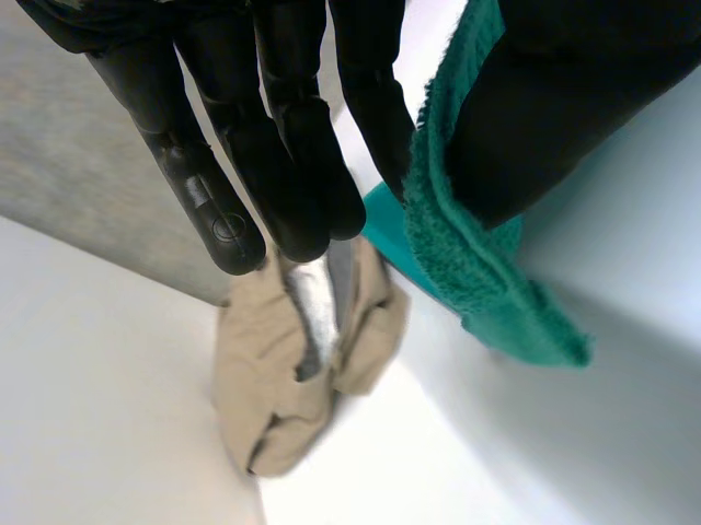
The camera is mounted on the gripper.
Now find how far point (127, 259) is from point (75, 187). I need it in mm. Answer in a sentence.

A straight line from point (75, 187) to point (127, 259) would be 137 mm long.

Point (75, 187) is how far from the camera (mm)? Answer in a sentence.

From where the picture was taken, point (75, 187) is about 656 mm away.

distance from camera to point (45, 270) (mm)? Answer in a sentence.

Measured from the camera, point (45, 270) is 570 mm away.

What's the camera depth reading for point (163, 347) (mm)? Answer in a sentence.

From the look of it, point (163, 347) is 568 mm from the camera.

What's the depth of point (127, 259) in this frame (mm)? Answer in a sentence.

The distance from the camera to point (127, 259) comes out to 720 mm.

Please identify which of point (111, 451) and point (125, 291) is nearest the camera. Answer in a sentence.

In the comparison between point (111, 451) and point (125, 291), the closer to the camera is point (111, 451).

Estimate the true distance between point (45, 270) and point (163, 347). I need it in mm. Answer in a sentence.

The real-world distance between point (45, 270) and point (163, 347) is approximately 190 mm.

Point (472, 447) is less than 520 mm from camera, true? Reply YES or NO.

YES.

